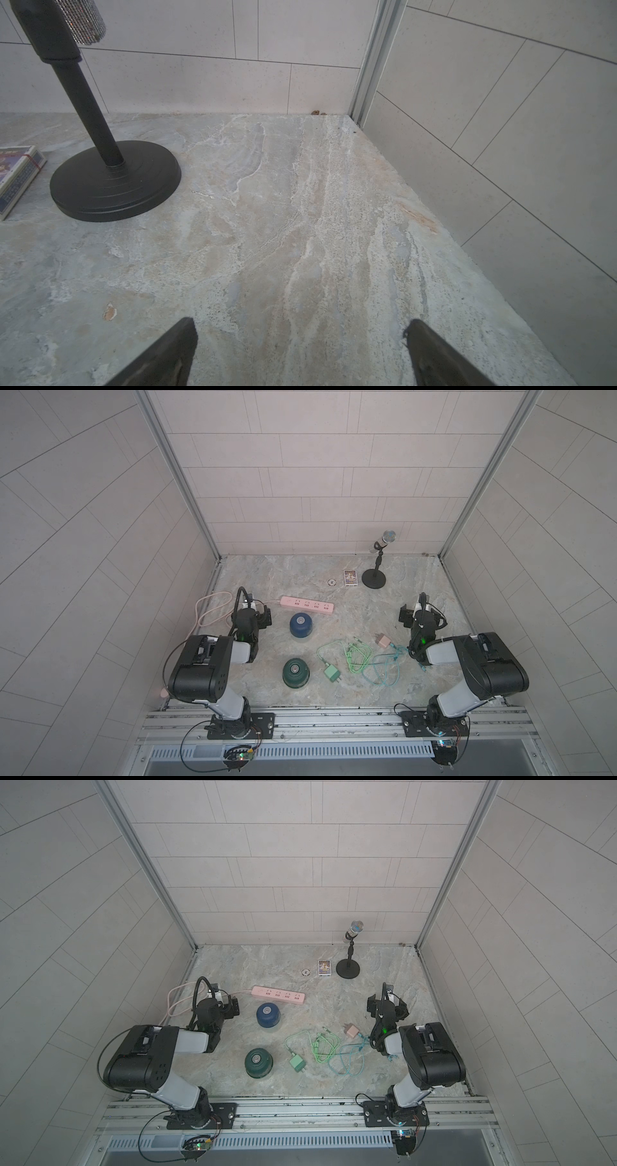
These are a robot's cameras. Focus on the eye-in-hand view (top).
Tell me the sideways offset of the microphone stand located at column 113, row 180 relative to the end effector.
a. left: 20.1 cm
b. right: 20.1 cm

a.

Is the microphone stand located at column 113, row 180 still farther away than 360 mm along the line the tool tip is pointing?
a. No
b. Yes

a.

